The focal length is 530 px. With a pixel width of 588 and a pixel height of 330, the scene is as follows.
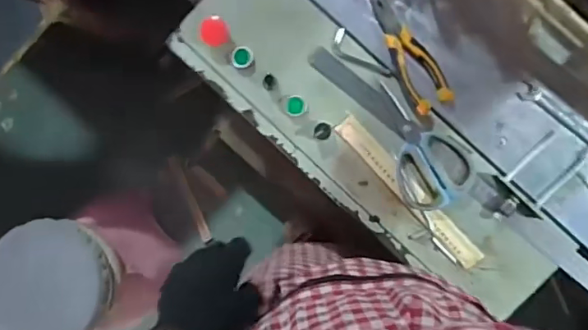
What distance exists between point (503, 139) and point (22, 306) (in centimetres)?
103.6

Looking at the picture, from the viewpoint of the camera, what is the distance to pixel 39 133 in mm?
1332

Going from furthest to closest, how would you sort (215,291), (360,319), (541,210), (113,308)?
(113,308) → (541,210) → (215,291) → (360,319)

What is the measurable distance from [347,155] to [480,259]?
0.718 ft

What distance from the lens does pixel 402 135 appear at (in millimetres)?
696

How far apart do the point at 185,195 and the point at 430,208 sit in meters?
0.75

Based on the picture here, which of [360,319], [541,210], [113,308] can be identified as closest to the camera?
[360,319]

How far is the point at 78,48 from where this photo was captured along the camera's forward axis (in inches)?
48.76

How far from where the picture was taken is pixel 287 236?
53.23 inches

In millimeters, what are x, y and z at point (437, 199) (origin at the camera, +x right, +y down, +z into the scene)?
(188, 45, 693)

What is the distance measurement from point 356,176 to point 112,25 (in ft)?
2.61

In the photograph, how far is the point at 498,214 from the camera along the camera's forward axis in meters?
0.69

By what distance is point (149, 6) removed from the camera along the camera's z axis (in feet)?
4.00

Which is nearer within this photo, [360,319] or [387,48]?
[360,319]

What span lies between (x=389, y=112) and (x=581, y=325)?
0.89m

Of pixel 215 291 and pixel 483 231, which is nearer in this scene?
pixel 215 291

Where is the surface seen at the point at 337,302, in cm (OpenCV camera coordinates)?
(4.0, 12.9, 49.4)

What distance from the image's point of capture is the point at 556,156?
2.196 feet

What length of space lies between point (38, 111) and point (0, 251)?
0.37 metres

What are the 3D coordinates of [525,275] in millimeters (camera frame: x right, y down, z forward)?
(303, 145, 694)

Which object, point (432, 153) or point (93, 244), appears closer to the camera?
point (432, 153)

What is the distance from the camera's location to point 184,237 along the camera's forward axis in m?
1.30

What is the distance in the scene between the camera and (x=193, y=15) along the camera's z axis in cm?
72.4
